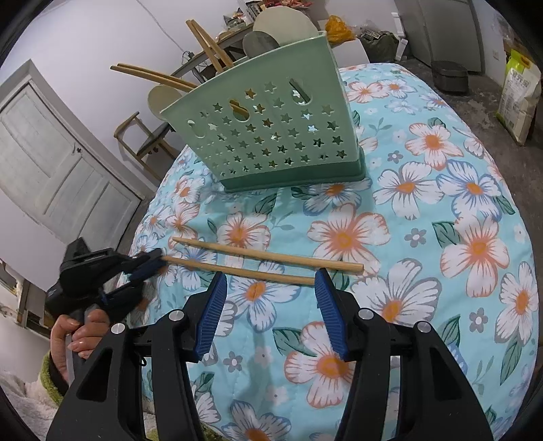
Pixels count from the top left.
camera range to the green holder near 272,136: 186 mm.
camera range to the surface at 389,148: 187 mm.
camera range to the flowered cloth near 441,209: 129 mm.
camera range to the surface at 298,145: 187 mm.
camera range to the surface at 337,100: 135 mm.
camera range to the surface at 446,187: 133 mm.
